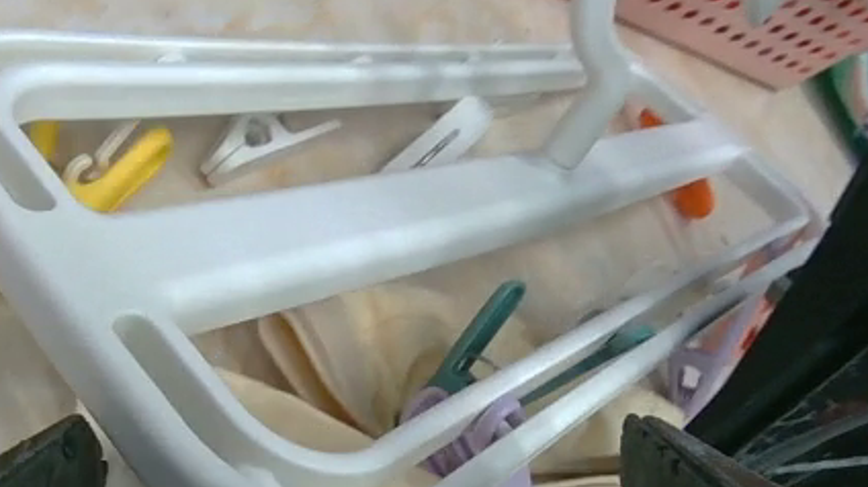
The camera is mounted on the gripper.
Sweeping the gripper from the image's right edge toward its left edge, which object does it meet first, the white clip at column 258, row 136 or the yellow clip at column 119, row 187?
The white clip
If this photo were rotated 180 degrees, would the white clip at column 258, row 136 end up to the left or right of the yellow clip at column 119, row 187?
Left
